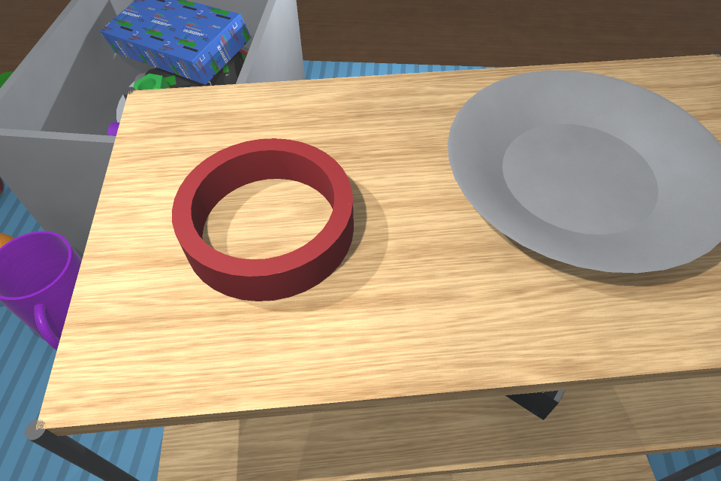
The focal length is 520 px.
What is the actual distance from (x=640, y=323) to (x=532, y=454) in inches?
6.46

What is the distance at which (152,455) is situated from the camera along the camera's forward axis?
0.54m

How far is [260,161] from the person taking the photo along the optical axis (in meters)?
0.31

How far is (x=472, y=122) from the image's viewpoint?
324mm

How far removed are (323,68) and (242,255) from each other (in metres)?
0.72

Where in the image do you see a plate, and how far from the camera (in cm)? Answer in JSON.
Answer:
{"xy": [589, 170], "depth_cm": 31.5}

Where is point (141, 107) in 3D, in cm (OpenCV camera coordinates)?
(-15.2, -9.2, 36.0)

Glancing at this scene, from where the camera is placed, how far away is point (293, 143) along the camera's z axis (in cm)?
30.3

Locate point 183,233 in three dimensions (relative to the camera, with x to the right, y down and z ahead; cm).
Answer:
(-9.0, -0.4, 26.4)

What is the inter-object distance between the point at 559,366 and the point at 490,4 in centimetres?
225.3

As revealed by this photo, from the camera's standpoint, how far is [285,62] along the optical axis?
0.73 m

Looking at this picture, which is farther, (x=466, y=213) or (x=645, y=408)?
(x=645, y=408)

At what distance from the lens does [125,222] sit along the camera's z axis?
0.984 feet

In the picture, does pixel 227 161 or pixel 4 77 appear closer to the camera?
pixel 227 161

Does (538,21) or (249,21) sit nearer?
(249,21)

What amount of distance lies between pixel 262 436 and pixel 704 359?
0.29m

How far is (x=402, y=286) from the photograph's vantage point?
0.27 m

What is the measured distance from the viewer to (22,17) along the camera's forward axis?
215.9 cm

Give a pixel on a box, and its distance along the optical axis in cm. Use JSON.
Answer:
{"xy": [178, 36], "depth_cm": 63.4}
